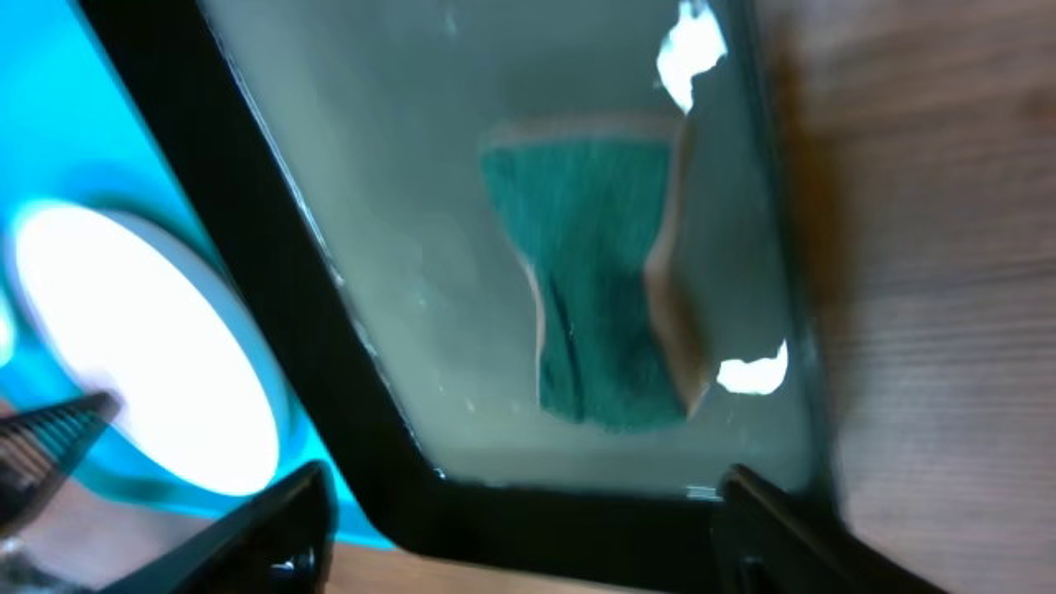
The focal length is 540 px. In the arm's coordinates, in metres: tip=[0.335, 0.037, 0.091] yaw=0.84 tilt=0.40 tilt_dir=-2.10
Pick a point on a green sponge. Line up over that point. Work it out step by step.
Green sponge: pixel (578, 182)
Where the gripper would land: (627, 291)
Offset right in the image ≈ -0.017 m
Offset up in the image ≈ 0.031 m
Image right, in the arm's axes = (cos(yaw), sin(yaw)) = (cos(0.84), sin(0.84)) = (0.667, 0.745)
Image up, in the arm's axes = (-sin(yaw), cos(yaw)) = (-0.745, 0.667)
Move = offset right × image right + offset up × image up = -0.017 × (0.667, 0.745) + 0.031 × (-0.745, 0.667) = (-0.034, 0.008) m
New position = tip + move = (0.335, 0.037) + (-0.034, 0.008) = (0.301, 0.045) m
Length of the move = √((-0.034)² + 0.008²) = 0.035 m
Lined up to begin with (within 0.02 m)? 0.035 ≥ 0.02, so no
